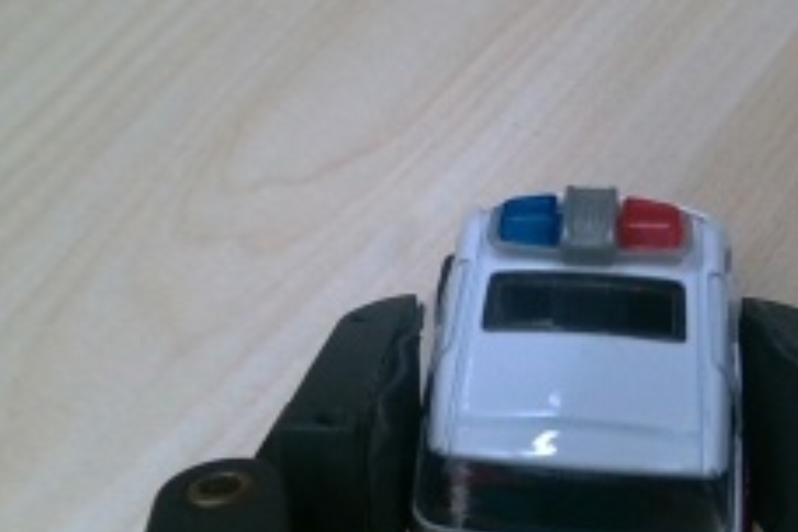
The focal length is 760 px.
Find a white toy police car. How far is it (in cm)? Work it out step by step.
Position in the image: (586, 411)
Endpoints: (430, 391), (739, 424)
Apparent size = √((739 − 430)² + (424 − 391)²) = 311 px
Physical size ≈ 3.1 cm
Depth = focal length × physical size ÷ apparent size = 760 × 3.1 ÷ 311 = 7.6 cm
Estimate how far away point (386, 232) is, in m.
0.137
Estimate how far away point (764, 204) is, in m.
0.131
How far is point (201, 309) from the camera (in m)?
0.136
